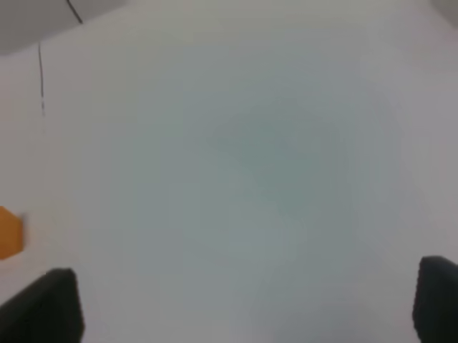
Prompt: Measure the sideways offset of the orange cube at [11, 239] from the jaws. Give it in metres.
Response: Left by 0.177 m.

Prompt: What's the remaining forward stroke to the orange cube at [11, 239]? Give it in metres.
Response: 0.222 m.

